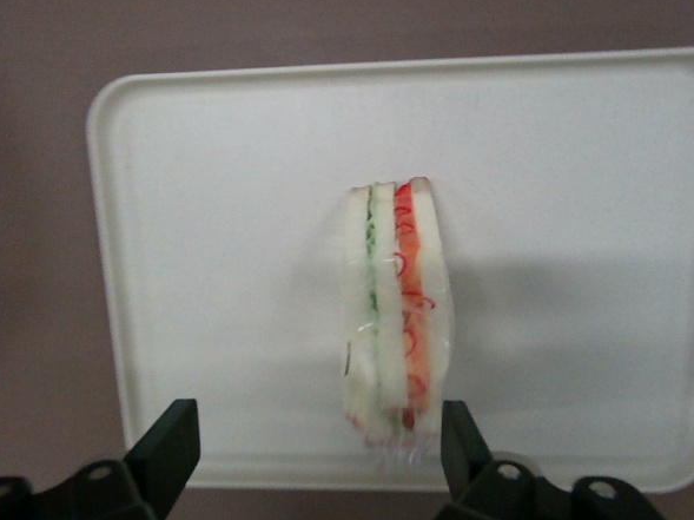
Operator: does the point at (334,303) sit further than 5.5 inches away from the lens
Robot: yep
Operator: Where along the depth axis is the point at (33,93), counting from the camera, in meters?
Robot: About 0.290 meters.
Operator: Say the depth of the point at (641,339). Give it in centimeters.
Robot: I'd say 27.4 centimeters.
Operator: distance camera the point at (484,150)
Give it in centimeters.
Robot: Close to 26.6 centimeters.
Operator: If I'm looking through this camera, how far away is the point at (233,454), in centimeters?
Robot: Approximately 31.4 centimeters.
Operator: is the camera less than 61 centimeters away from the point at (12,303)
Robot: yep
